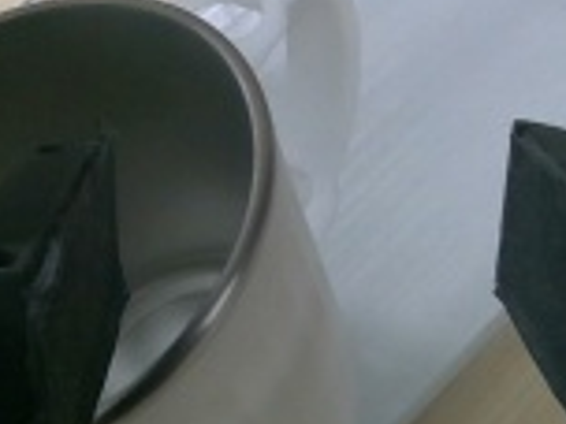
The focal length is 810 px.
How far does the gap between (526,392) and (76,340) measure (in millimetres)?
150

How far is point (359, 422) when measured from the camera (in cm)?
19.6

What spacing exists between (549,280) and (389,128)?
0.147 metres

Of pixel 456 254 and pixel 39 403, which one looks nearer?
pixel 39 403

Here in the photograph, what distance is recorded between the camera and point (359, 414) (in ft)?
0.645

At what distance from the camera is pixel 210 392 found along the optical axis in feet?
0.379

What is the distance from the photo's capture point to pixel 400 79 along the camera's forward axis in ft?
0.806

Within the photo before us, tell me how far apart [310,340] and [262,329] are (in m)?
0.027

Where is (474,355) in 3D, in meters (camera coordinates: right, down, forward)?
(0.048, 0.036, 0.214)

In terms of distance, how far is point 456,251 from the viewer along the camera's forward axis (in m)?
0.214

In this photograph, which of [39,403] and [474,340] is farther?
[474,340]

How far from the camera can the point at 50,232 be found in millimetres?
79

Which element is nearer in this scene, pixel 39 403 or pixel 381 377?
pixel 39 403

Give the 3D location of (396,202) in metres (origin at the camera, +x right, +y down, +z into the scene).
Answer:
(0.031, -0.003, 0.225)

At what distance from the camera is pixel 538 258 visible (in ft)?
0.317

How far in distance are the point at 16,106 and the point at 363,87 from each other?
117 millimetres

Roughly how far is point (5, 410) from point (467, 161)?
0.568 ft

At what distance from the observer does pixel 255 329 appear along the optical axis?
0.387 feet

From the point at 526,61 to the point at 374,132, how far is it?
49 millimetres

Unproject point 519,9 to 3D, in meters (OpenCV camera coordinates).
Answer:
(0.073, -0.063, 0.249)

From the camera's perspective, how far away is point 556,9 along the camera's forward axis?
24.6 centimetres
